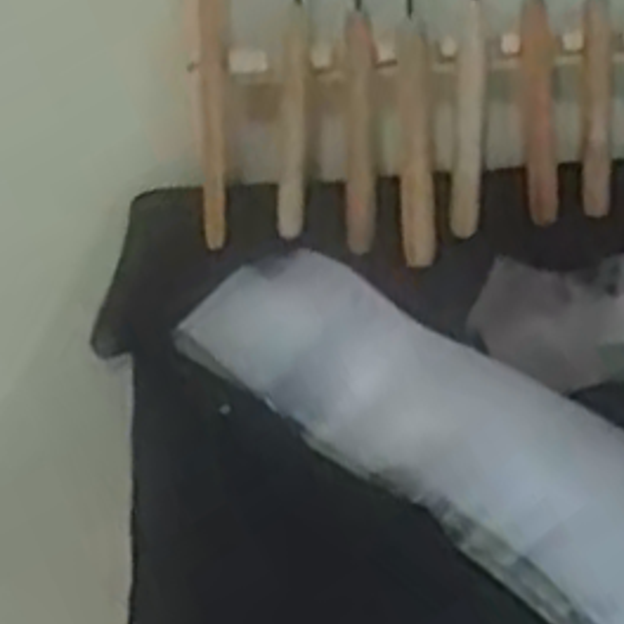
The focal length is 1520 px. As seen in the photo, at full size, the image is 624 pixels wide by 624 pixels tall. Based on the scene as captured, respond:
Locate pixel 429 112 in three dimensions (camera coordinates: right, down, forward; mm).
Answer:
(77, -131, 987)

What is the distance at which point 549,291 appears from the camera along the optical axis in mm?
991

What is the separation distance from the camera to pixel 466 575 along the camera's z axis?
0.834 meters

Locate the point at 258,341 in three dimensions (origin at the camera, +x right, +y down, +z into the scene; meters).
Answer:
(-0.032, 0.018, 0.938)

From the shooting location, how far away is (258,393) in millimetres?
924

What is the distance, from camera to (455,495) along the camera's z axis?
877 mm

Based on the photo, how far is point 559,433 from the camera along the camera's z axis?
0.885 metres

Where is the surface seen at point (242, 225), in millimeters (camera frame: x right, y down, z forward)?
(-48, -59, 1046)

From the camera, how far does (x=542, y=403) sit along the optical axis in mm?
897

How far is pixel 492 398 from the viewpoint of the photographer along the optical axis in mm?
891

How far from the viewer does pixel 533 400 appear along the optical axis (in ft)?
2.937

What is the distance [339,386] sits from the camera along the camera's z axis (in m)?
0.909
